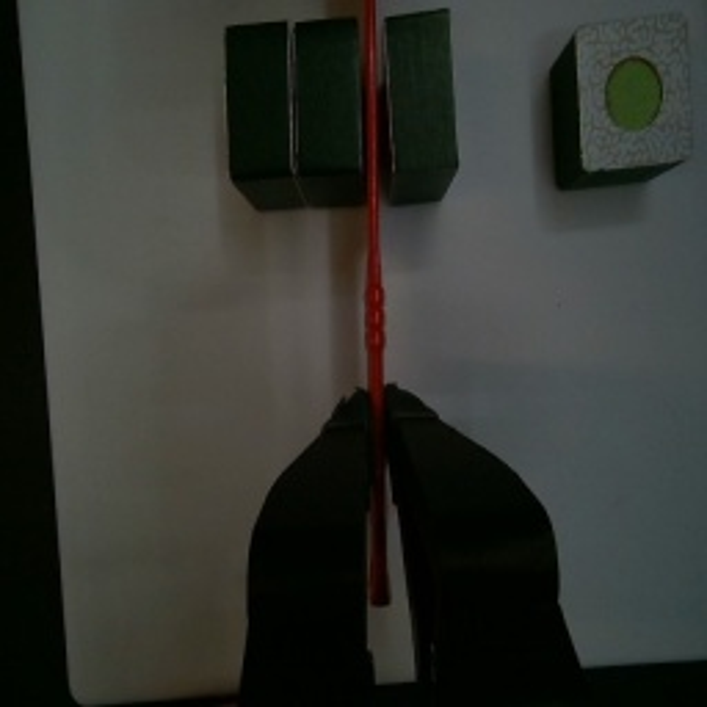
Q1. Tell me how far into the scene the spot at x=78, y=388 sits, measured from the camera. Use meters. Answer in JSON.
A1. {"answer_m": 0.155}

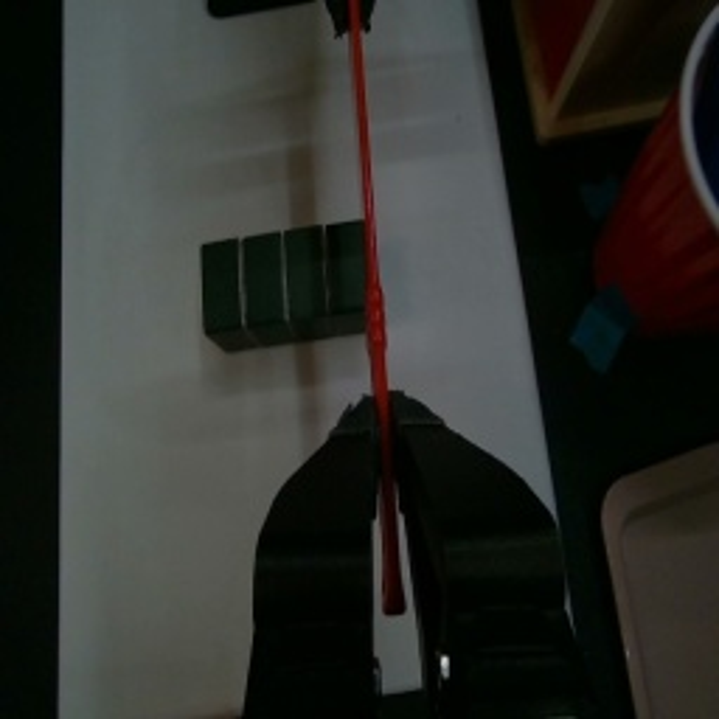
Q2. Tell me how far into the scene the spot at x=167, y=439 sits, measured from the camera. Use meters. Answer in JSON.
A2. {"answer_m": 0.236}

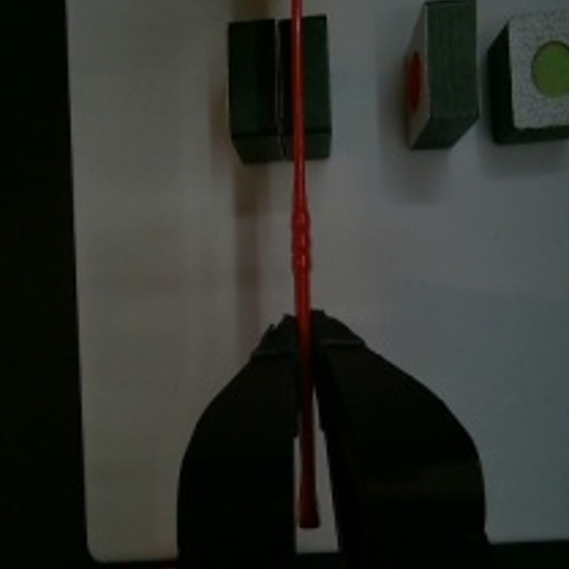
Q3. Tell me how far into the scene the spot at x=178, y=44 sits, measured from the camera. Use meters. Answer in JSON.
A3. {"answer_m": 0.194}

